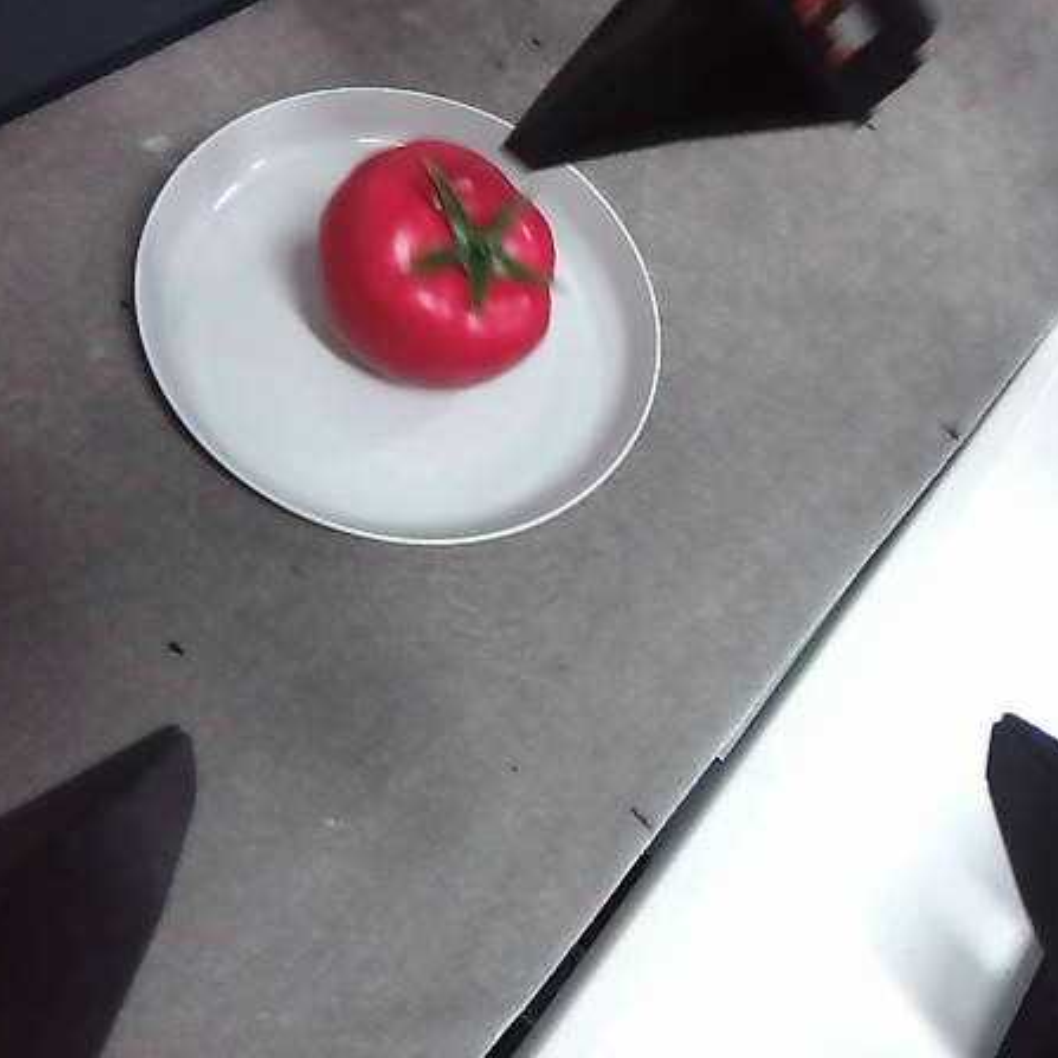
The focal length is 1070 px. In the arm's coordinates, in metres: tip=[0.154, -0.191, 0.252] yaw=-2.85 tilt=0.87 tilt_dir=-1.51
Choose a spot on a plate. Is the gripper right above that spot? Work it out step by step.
Plate: at (271, 398)
Spot straight below the gripper: (397, 941)
Error right in the picture ≈ -0.059 m
Error up in the picture ≈ 0.171 m
Picture right, in the arm's axes = (cos(yaw), sin(yaw)) = (cos(-2.85), sin(-2.85)) = (-0.958, -0.287)
Picture up, in the arm's axes = (-sin(yaw), cos(yaw)) = (0.287, -0.958)
Move = error right × picture right + error up × picture up = -0.059 × (-0.958, -0.287) + 0.171 × (0.287, -0.958) = (0.106, -0.147) m
Goal = tip + move = (0.154, -0.191) + (0.106, -0.147) = (0.260, -0.338) m
Length of the move = √(0.106² + (-0.147)²) = 0.181 m
Lined up (within 0.02 m)? 0.181 ≥ 0.02, so no
